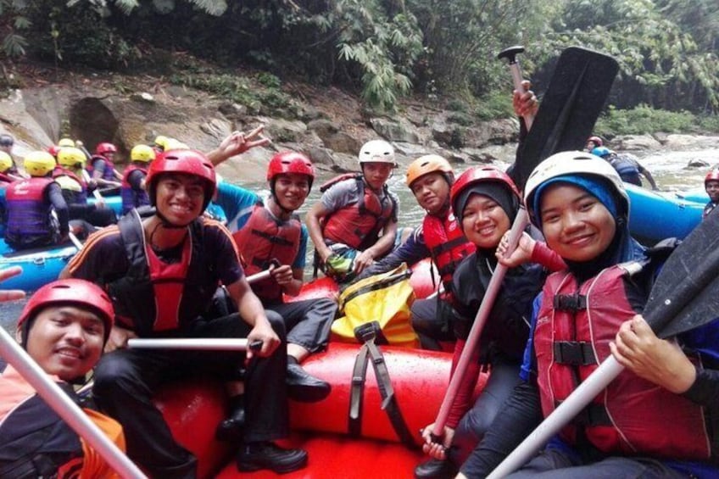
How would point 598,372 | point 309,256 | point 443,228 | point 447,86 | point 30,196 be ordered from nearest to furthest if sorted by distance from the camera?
point 598,372, point 443,228, point 30,196, point 309,256, point 447,86

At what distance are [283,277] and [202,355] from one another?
88 cm

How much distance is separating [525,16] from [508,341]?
2025cm

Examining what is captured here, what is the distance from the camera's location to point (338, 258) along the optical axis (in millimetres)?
4414

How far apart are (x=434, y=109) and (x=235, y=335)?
58.0 ft

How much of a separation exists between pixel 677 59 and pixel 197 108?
24632mm

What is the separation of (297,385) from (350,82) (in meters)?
16.3

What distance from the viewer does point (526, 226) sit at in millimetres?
2188

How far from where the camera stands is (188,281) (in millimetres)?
2391

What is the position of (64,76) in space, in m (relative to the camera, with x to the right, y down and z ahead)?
(-7.14, -3.95, 12.71)

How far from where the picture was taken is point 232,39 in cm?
1562

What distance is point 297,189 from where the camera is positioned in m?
3.57

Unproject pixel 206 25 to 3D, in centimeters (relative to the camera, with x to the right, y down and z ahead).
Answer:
(-446, -622, 1527)

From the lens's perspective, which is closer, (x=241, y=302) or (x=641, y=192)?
(x=241, y=302)

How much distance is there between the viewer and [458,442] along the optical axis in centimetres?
218

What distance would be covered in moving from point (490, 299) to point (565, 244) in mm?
521

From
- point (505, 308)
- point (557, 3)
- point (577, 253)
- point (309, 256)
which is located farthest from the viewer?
point (557, 3)

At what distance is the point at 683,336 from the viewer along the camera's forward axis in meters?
1.37

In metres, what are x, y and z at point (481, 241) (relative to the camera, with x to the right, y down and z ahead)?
(0.53, 0.01, 2.30)

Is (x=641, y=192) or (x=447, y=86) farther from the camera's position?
(x=447, y=86)

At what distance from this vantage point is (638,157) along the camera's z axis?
1947cm

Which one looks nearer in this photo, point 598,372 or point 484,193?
point 598,372

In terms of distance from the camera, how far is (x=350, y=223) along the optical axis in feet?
15.4
